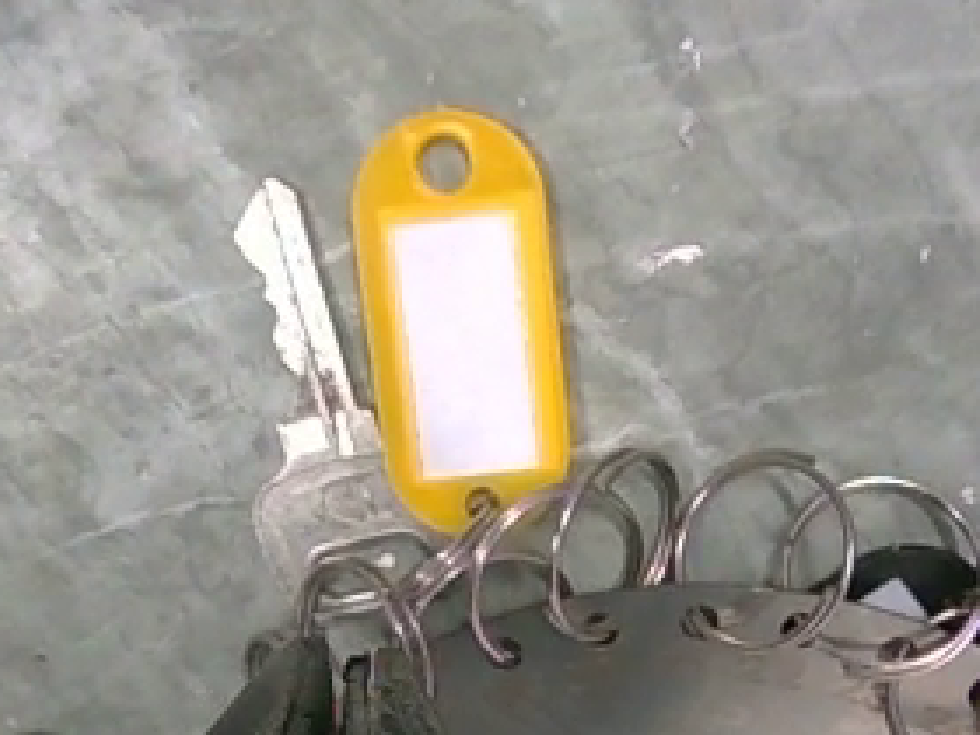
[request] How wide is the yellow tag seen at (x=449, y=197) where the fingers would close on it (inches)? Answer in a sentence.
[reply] A grasp on the yellow tag seen at (x=449, y=197) requires a jaw opening of about 0.9 in.
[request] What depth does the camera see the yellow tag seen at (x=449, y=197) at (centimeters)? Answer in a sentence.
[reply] The camera is separated from the yellow tag seen at (x=449, y=197) by 15.6 cm.
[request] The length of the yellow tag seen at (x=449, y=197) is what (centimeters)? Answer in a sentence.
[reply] In the real world, the longest dimension of the yellow tag seen at (x=449, y=197) is about 4.5 cm.
